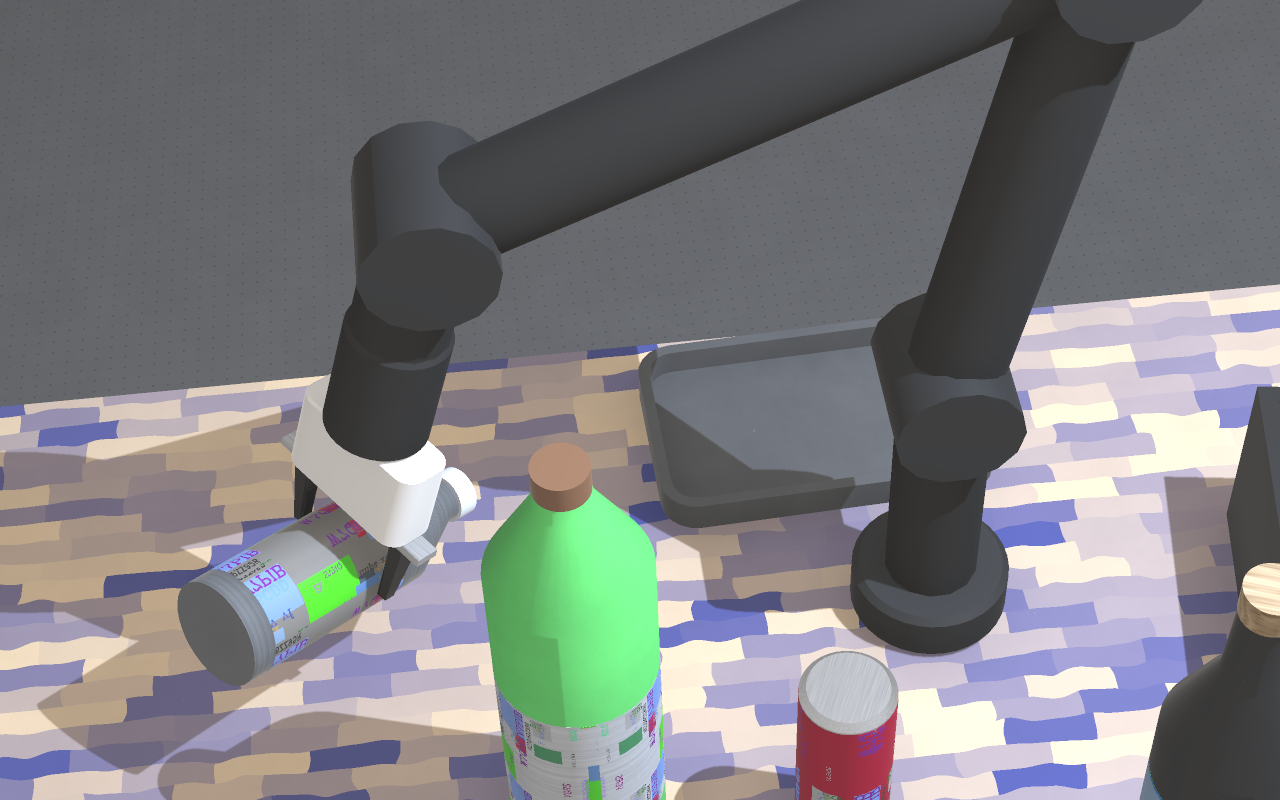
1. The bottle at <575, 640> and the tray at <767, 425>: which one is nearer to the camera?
the bottle
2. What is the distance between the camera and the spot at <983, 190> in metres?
1.21m
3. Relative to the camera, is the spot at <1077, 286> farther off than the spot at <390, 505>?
yep
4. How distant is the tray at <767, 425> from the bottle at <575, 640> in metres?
0.42m
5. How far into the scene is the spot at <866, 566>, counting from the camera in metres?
1.45m
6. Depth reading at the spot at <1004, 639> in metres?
1.45m
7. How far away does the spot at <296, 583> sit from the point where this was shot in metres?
1.33m
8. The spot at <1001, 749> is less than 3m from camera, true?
yep
